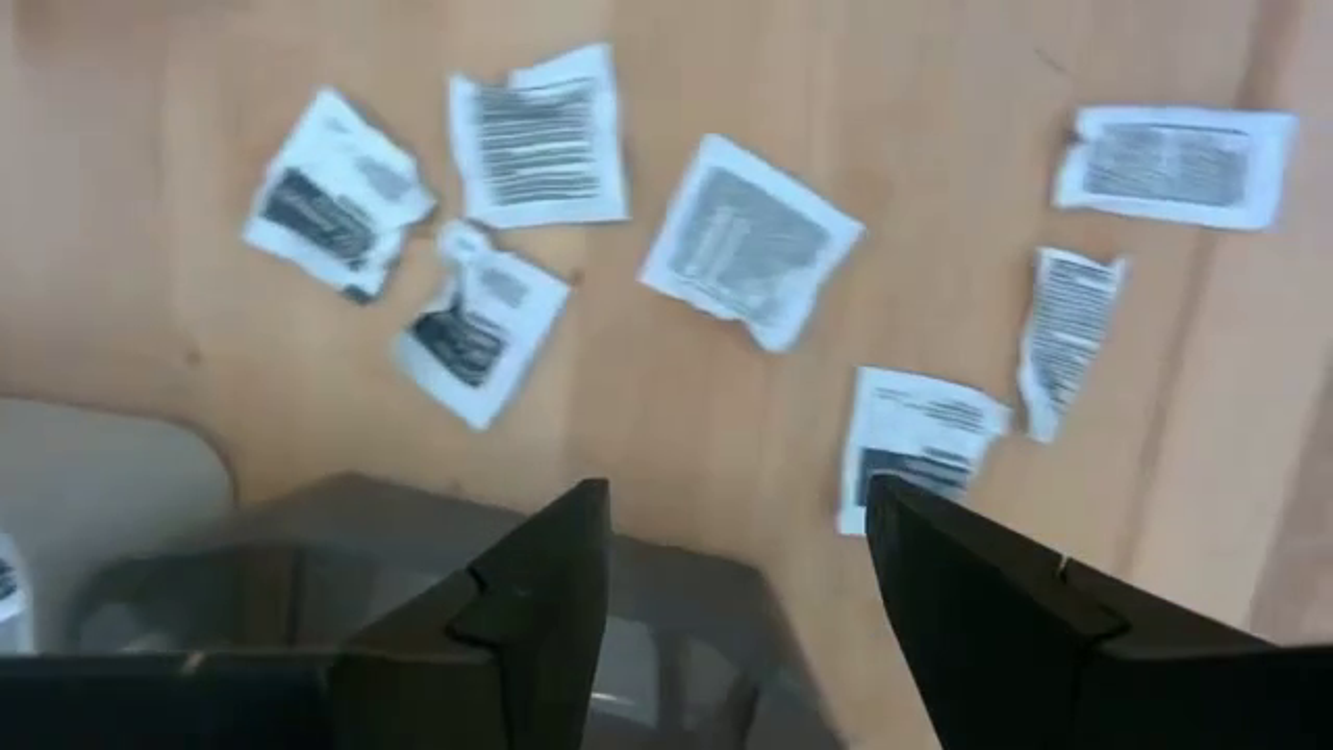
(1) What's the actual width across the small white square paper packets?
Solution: ~5.2 cm.
